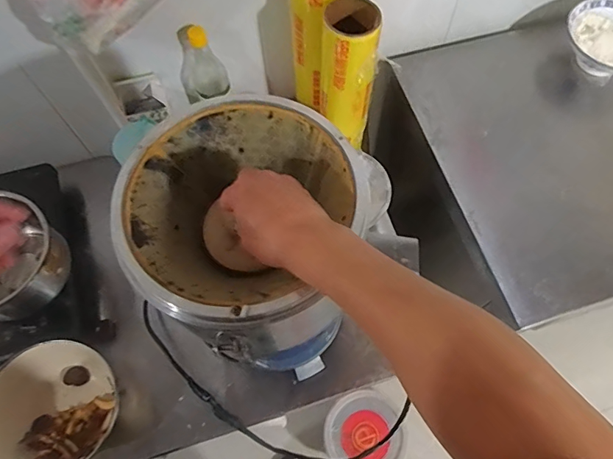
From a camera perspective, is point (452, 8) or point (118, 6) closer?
point (118, 6)

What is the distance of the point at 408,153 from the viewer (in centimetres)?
115.7

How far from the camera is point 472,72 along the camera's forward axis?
3.115 ft

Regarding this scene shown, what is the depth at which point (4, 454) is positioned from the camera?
648 mm

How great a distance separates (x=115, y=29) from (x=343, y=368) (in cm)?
60.9

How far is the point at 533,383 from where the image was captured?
0.22 metres

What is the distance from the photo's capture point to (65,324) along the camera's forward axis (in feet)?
2.49

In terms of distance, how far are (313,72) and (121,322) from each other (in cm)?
55.5

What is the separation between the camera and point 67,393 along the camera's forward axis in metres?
0.72

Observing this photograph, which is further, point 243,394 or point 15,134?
point 15,134

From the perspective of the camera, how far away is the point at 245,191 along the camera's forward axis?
391 millimetres

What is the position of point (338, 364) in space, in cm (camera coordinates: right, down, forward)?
(5.4, 22.7, 72.8)

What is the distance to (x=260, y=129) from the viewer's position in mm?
468

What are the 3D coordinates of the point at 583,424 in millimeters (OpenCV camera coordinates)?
(141, 99, 214)

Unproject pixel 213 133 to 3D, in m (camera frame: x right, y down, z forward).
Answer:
(-0.097, -0.099, 0.466)

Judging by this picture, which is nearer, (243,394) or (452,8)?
(243,394)

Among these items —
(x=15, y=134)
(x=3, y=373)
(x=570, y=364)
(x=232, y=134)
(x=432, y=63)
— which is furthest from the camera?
(x=570, y=364)

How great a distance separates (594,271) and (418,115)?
41.6 centimetres

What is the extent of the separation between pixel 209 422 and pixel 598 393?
1338 millimetres

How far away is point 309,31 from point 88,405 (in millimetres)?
700

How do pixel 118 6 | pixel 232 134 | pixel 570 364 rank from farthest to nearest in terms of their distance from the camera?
pixel 570 364, pixel 118 6, pixel 232 134

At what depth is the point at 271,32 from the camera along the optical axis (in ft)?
2.60

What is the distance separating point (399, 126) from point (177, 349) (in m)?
0.74
